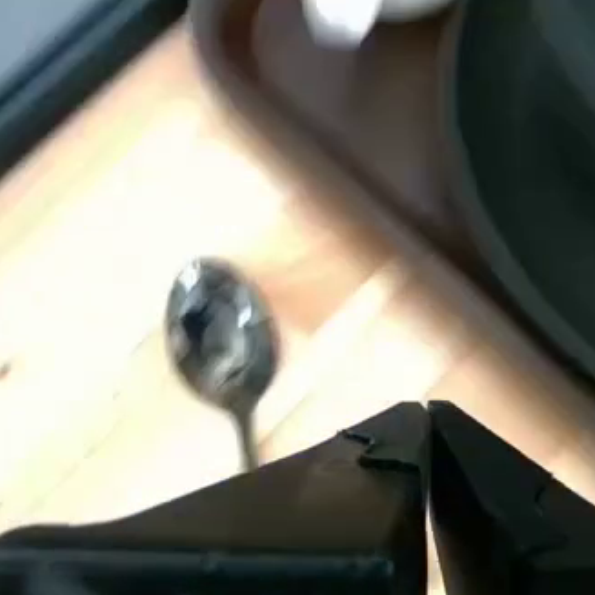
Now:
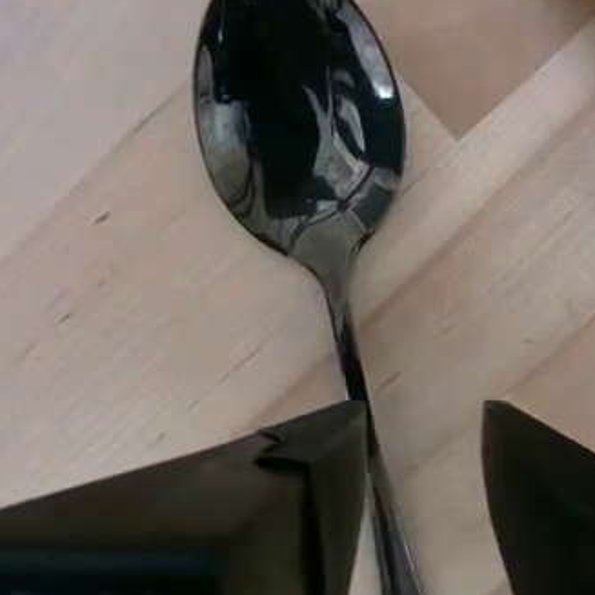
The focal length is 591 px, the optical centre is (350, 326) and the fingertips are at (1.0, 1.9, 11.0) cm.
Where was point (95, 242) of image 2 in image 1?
[112, 407]
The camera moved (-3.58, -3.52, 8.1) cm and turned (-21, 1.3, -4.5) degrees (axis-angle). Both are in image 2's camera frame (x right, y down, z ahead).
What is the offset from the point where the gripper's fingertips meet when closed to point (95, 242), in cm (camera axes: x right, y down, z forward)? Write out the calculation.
Match in image 1: (112, 407)
Lens distortion: small
Without the rotation = (112, 407) rotated by (21, -1.3, 4.5) degrees = (93, 167)
Shift in y = 167 - 242 = -75 px
Pixels from centre = 167 - 326 = -159 px
Depth = (focal length * move down - pixels from centre * move ahead) / shift = (591 * (-3.52) - (-159) * 8.1) / (-75) = (-2080.32 - (-1287.9)) / (-75) = -792.42 / (-75) = 10.6 cm
Right of the camera = (x - centre x) * depth / focal length = (95 - 350) * 10.6 / 591 = -4.6 cm
Down from the camera = (y - centre y) * depth / focal length = (242 - 326) * 10.6 / 591 = -1.5 cm
Offset = (right, down, depth) - fingertips = (-4.6, -1.5, 10.6) - (1.0, 1.9, 11.0) = (-5.6, -3.4, -0.4) cm
Is that point where the fingertips would close? no
